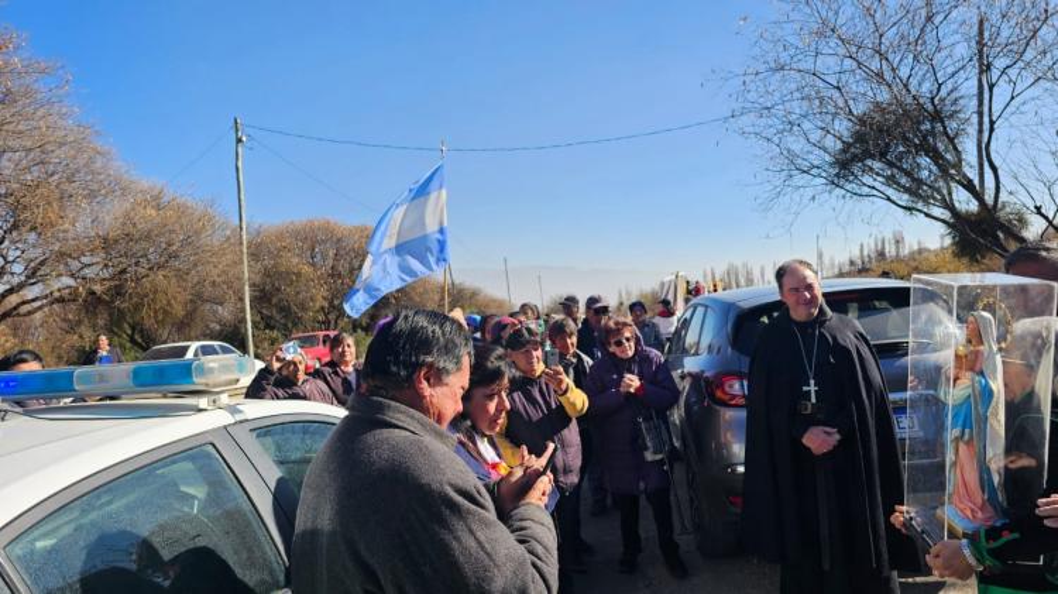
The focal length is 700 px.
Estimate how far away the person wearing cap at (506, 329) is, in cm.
618.8
